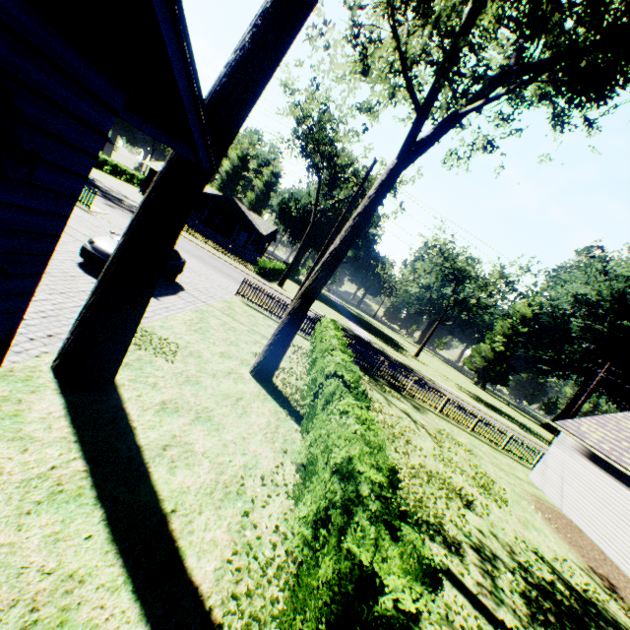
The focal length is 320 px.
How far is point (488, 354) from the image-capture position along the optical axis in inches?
2758

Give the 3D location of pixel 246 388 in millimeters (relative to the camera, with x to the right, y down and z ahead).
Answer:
(-1982, 2124, 9125)

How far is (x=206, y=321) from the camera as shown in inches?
490

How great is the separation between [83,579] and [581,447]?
831 inches

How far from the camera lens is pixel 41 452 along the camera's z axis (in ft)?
13.8

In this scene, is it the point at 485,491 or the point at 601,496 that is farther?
the point at 601,496

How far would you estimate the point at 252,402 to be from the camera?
8570mm

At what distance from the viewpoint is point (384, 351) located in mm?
34250

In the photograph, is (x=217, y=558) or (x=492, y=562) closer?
(x=217, y=558)

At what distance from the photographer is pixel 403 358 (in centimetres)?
3925

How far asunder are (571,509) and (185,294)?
20.9 meters

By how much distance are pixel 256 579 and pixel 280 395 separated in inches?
226

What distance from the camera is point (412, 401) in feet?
65.1

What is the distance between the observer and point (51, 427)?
4.62 metres

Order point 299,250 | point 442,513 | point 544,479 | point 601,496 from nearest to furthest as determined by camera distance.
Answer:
point 442,513 → point 601,496 → point 544,479 → point 299,250

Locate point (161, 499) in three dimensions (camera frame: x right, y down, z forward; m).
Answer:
(-2.21, 2.66, 4.54)

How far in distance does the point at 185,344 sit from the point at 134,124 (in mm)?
6556

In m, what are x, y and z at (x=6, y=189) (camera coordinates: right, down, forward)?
(-2.56, -1.04, 2.61)

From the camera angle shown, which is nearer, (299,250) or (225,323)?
(225,323)

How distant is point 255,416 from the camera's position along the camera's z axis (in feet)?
26.1

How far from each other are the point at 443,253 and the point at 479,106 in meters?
49.3

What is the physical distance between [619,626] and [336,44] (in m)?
17.0

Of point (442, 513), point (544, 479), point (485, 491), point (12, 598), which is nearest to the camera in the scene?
point (12, 598)
